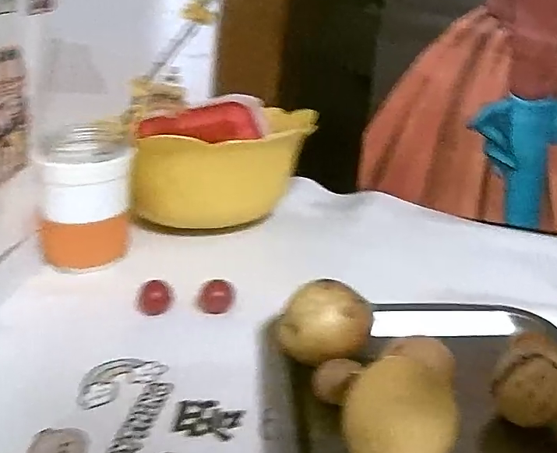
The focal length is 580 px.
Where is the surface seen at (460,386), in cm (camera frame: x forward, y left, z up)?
(32.9, -10.9, -9.7)

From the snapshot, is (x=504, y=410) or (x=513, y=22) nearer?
(x=504, y=410)

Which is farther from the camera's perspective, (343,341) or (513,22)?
(513,22)

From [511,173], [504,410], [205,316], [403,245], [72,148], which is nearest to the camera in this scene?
[504,410]

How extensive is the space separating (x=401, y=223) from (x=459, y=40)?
1.254 ft

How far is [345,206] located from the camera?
646 mm

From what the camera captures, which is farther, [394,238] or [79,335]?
[394,238]

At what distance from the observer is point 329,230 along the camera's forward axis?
57.6 cm

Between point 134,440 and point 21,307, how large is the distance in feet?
0.59

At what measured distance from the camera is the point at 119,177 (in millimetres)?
457

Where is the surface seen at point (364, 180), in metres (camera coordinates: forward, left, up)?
(0.921, -0.135, 0.074)

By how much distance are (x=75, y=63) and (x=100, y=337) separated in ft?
0.86

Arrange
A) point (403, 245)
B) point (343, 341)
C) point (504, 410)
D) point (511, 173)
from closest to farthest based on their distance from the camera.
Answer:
point (504, 410)
point (343, 341)
point (403, 245)
point (511, 173)

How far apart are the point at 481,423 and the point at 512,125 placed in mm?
666

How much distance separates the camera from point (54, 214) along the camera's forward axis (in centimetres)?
44.5

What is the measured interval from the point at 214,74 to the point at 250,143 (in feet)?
0.77

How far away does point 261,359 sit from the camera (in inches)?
14.01

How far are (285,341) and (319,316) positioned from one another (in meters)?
0.03

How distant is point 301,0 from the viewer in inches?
28.19

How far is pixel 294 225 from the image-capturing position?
0.58 metres

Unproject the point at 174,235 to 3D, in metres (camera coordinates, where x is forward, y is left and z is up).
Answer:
(0.548, 0.099, -0.006)

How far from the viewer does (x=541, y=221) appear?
0.89m

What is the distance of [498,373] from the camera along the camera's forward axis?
0.29 meters
